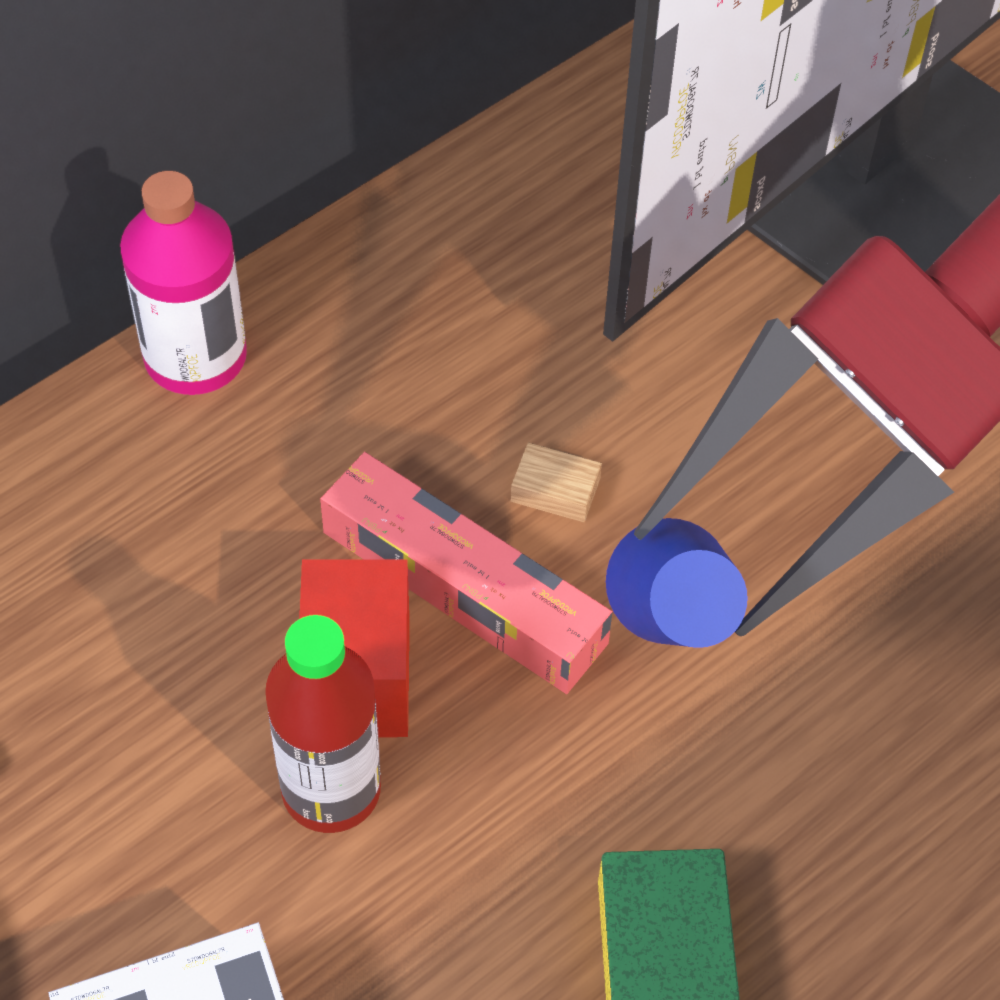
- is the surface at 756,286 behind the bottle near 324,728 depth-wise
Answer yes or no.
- Yes.
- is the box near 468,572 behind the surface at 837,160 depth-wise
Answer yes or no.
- No.
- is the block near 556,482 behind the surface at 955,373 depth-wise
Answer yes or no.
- Yes.
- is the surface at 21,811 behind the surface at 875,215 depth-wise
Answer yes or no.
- No.
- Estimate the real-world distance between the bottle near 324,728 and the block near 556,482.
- Around 0.9 feet, point to point.
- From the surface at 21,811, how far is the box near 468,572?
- That's roughly 1.0 feet.
